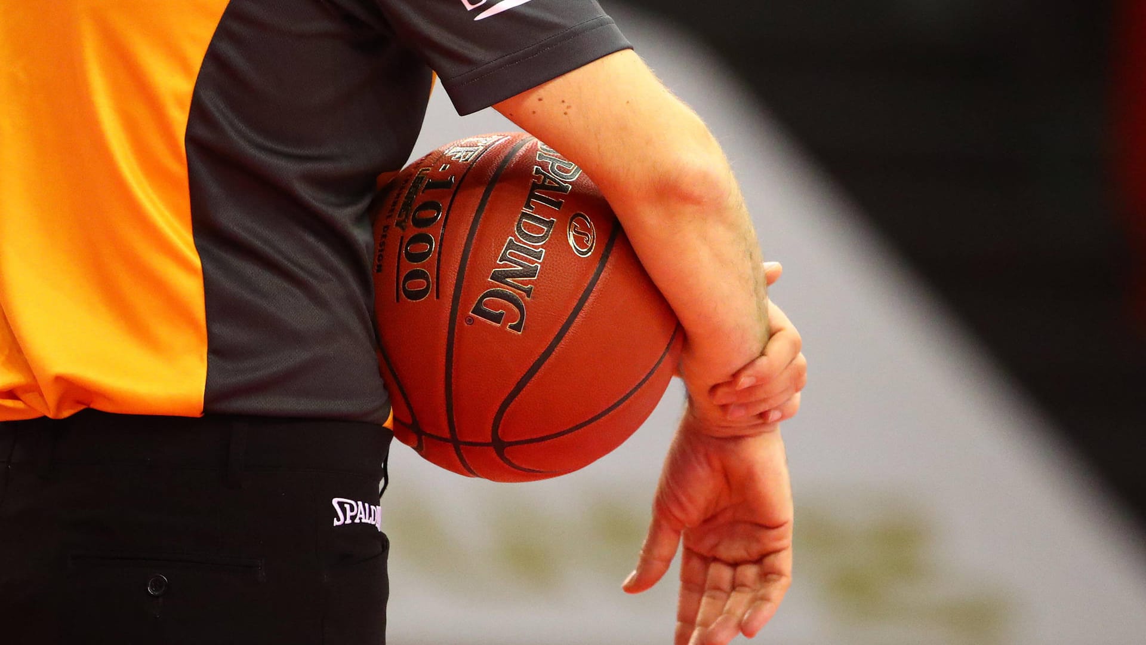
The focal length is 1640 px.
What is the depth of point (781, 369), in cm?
118.6
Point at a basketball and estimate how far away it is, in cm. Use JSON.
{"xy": [515, 312], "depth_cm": 111.3}
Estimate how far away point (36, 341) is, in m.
0.970
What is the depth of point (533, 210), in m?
1.129
